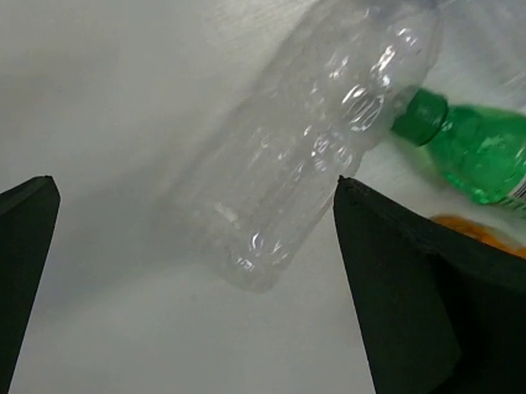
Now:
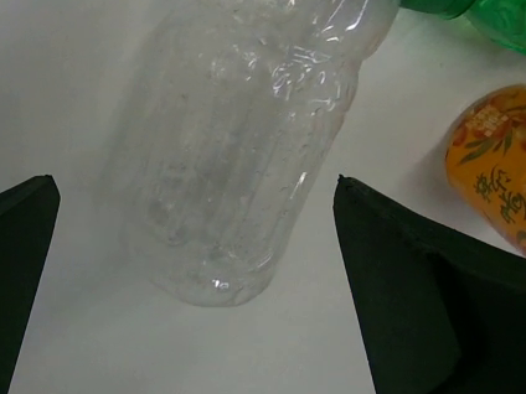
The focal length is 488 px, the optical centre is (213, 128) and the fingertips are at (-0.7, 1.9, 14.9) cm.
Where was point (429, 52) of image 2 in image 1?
[400, 175]
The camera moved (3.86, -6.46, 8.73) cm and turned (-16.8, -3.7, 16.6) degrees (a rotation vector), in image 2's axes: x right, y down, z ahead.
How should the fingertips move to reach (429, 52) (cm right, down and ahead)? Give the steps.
In image 1: (400, 175)
Lens distortion: small
With the camera's turn undone = (400, 175) rotated by (16.8, 3.7, -16.6) degrees = (428, -33)
Parallax in y = -33 − 52 = -85 px
Pixels from centre = -33 − 128 = -161 px
Depth = (focal length × move down − pixels from centre × move ahead) ÷ parallax = (488 × (-6.46) − (-161) × 8.73) ÷ (-85) = (-3152.48 − (-1405.53)) ÷ (-85) = -1746.95 ÷ (-85) = 20.6 cm
Right of the camera = (x − centre x) × depth ÷ focal length = (429 − 213) × 20.6 ÷ 488 = 9.1 cm
Down from the camera = (y − centre y) × depth ÷ focal length = (52 − 128) × 20.6 ÷ 488 = -3.2 cm
Offset = (right, down, depth) − fingertips = (9.1, -3.2, 20.6) − (-0.7, 1.9, 14.9) = (9.8, -5.1, 5.7) cm
Between the fingers? no
